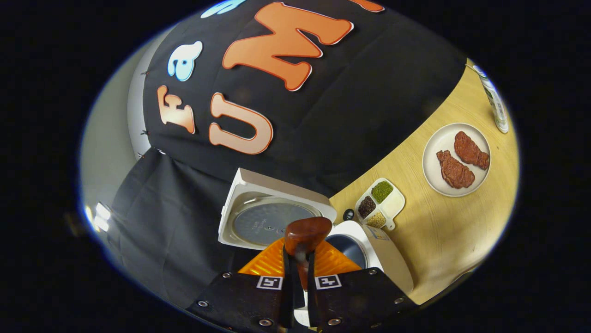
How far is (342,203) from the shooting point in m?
0.60

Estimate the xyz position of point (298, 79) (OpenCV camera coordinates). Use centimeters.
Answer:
(0.7, -30.6, 36.7)

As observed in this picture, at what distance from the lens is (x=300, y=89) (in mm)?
394

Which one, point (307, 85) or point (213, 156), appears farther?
point (213, 156)

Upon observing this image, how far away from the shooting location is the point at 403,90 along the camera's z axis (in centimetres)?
32.6

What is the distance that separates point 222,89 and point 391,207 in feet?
2.23

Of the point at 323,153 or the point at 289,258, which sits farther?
the point at 323,153

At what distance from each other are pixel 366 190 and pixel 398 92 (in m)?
0.42

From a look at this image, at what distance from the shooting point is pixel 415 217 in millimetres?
267

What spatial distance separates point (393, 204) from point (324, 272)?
0.38 metres

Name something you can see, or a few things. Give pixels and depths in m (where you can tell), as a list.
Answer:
- wooden spoon (305, 237): 0.093 m
- bottle (495, 104)

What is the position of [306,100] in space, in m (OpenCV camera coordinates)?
(0.031, -0.247, 0.416)

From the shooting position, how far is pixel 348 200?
57.4cm

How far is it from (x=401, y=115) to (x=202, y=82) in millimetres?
723

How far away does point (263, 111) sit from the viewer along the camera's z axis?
456 mm

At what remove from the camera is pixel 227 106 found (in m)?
0.44

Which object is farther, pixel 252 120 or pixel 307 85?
pixel 252 120

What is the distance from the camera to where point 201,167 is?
645 mm
